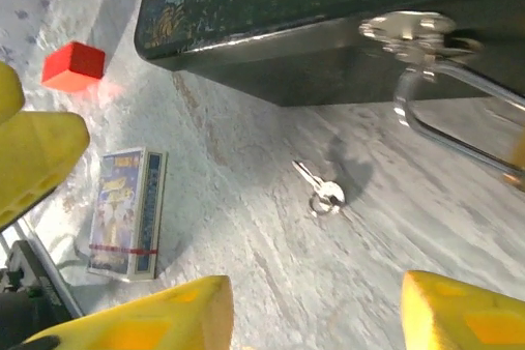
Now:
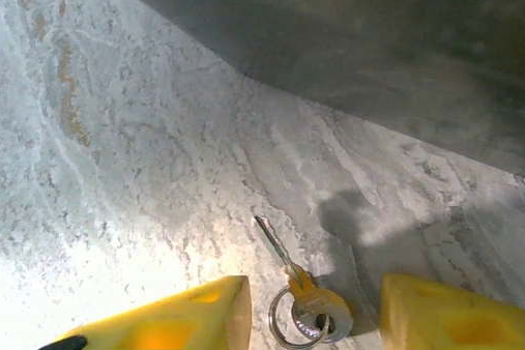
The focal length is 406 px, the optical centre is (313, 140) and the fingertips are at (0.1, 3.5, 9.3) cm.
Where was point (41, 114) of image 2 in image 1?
[207, 159]
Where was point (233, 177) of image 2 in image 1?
[286, 153]
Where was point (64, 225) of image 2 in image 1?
[224, 204]
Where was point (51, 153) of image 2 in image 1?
[213, 175]
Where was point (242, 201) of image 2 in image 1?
[291, 162]
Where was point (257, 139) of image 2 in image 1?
[292, 132]
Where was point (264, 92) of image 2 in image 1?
[290, 110]
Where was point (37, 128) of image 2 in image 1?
[206, 166]
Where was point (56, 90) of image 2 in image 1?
[210, 146]
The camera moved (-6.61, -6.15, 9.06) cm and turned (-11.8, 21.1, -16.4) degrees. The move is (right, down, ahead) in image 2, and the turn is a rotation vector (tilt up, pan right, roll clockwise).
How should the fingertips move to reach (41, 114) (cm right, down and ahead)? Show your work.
Match in image 1: (207, 159)
Lens distortion: small
With the camera's turn undone = (207, 159) rotated by (11.8, -21.1, 16.4) degrees = (30, 8)
Disparity in y = 8 − 114 = -106 px
Pixels from centre = 8 − 140 = -132 px
Depth = (focal length × move down − pixels from centre × move ahead) / disparity = (406 × (-6.15) − (-132) × 9.06) / (-106) = (-2496.9 − (-1195.92)) / (-106) = -1300.98 / (-106) = 12.3 cm
Right of the camera = (x − centre x) × depth / focal length = (41 − 313) × 12.3 / 406 = -8.2 cm
Down from the camera = (y − centre y) × depth / focal length = (114 − 140) × 12.3 / 406 = -0.8 cm
Offset = (right, down, depth) − fingertips = (-8.2, -0.8, 12.3) − (0.1, 3.5, 9.3) = (-8.3, -4.3, 3.0) cm
Would the fingertips close on that exact spot? no
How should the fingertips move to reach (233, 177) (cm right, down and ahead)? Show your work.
Match in image 1: (286, 153)
Lens distortion: small
With the camera's turn undone = (286, 153) rotated by (11.8, -21.1, 16.4) degrees = (134, 33)
Disparity in y = 33 − 177 = -144 px
Pixels from centre = 33 − 140 = -107 px
Depth = (focal length × move down − pixels from centre × move ahead) / disparity = (406 × (-6.15) − (-107) × 9.06) / (-144) = (-2496.9 − (-969.42)) / (-144) = -1527.48 / (-144) = 10.6 cm
Right of the camera = (x − centre x) × depth / focal length = (233 − 313) × 10.6 / 406 = -2.1 cm
Down from the camera = (y − centre y) × depth / focal length = (177 − 140) × 10.6 / 406 = 1.0 cm
Offset = (right, down, depth) − fingertips = (-2.1, 1.0, 10.6) − (0.1, 3.5, 9.3) = (-2.2, -2.5, 1.3) cm
Would the fingertips close on that exact spot? no
